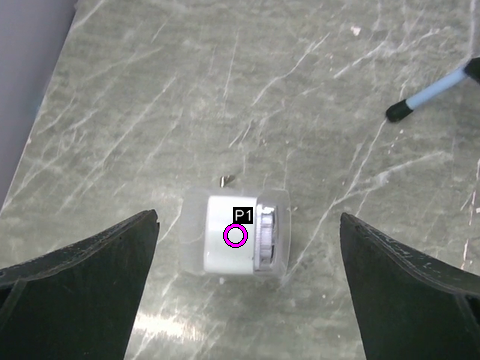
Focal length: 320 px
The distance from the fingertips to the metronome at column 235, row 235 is 11 mm.
